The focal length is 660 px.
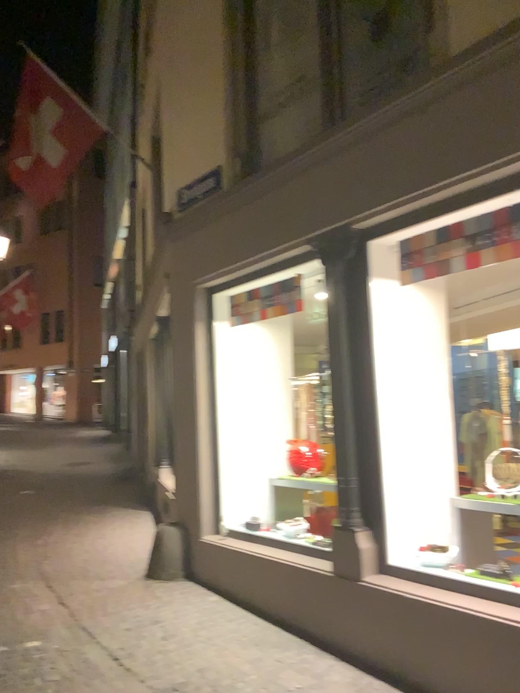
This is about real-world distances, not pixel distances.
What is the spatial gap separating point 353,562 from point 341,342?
4.76 feet

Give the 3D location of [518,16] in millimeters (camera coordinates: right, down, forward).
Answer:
(1278, -1633, 3283)

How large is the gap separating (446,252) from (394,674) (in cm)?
251

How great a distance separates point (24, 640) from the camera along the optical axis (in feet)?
14.3

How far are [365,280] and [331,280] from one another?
307mm

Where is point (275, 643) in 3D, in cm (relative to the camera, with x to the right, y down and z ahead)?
(11, 196, 434)

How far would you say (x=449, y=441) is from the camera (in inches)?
180

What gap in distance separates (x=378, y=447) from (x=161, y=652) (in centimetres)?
191

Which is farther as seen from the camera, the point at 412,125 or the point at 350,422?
the point at 350,422

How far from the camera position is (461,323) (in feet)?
15.4

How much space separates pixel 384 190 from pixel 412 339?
3.44 feet

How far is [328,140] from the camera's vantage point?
4496 mm

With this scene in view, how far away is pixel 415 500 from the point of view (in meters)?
4.36

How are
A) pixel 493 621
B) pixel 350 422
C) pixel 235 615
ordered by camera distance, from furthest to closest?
pixel 235 615 → pixel 350 422 → pixel 493 621

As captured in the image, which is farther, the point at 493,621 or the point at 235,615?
the point at 235,615

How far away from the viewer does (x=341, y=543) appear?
4.35 metres

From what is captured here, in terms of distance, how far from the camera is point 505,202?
141 inches

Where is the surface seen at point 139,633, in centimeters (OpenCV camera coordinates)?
(-83, 197, 451)

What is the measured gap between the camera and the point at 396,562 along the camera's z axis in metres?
4.32

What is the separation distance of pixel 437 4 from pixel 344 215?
4.39ft

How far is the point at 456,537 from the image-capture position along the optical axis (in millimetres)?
4278

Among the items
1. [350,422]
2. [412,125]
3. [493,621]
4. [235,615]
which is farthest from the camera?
[235,615]
